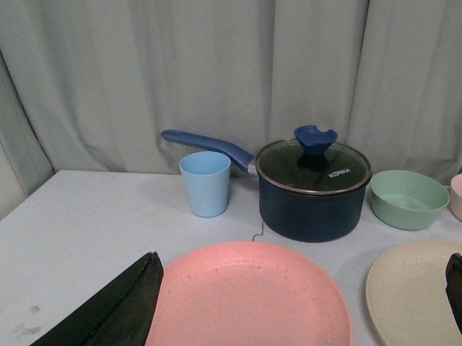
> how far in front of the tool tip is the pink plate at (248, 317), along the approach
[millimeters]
184mm.
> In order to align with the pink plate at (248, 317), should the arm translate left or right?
Left.
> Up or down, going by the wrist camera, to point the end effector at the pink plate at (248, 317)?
Down.
